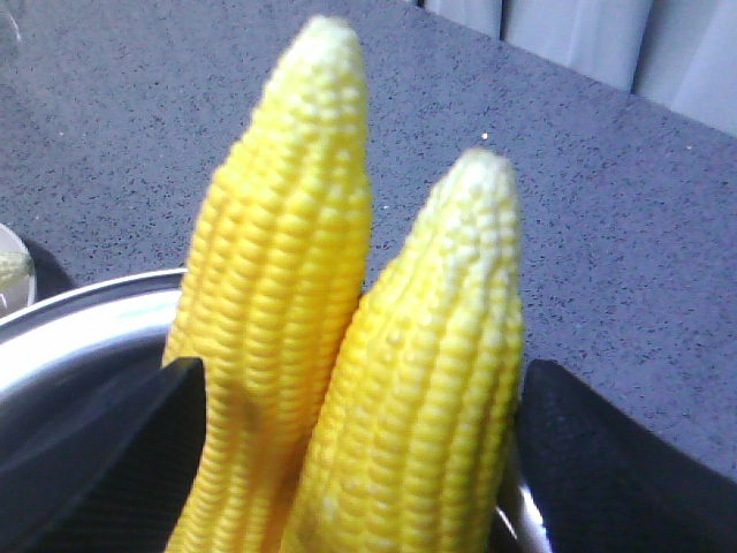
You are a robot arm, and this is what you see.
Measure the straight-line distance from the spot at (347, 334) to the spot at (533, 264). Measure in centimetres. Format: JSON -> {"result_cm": 24.8}
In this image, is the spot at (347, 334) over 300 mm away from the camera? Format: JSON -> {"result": false}
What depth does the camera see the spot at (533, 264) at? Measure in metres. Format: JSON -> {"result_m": 0.346}
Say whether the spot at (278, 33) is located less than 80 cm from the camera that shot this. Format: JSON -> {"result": true}
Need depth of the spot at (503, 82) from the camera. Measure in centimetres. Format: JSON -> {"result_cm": 45.5}
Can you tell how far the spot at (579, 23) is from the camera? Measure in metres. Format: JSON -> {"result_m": 0.412}
